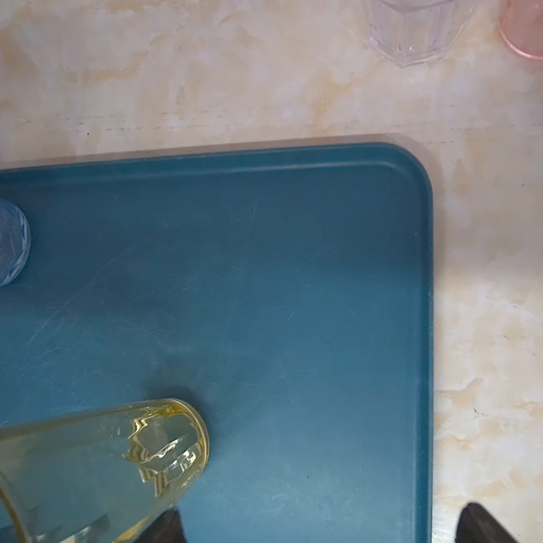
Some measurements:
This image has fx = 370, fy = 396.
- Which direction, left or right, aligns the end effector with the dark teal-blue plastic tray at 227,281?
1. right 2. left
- 2
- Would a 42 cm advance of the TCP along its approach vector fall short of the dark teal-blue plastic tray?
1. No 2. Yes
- 1
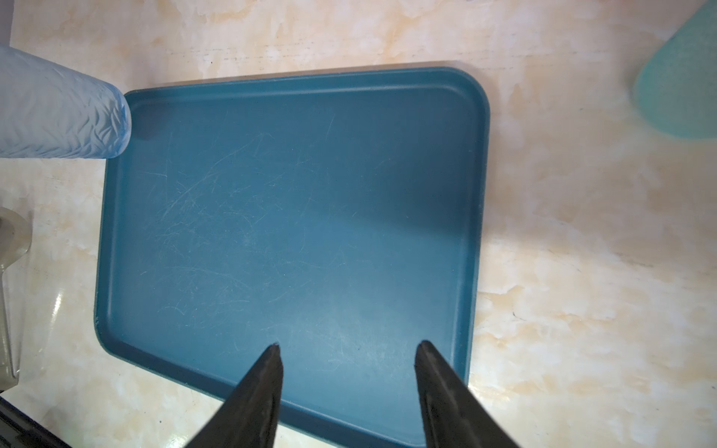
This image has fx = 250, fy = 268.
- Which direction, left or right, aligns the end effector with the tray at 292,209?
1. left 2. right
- 1
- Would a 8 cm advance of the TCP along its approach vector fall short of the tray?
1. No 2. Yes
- 2
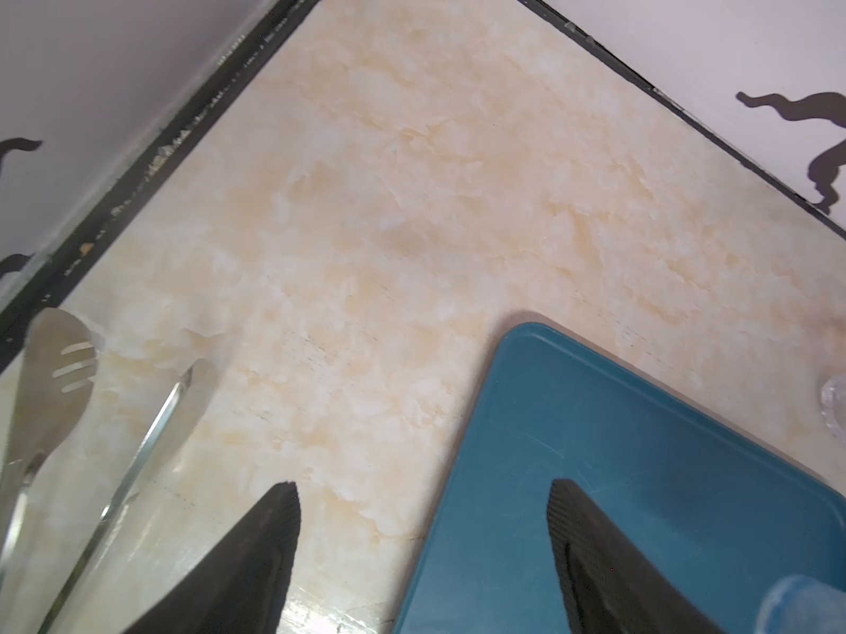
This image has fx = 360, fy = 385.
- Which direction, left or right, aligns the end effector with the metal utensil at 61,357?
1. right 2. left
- 2
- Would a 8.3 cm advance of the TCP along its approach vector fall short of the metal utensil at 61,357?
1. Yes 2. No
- 1
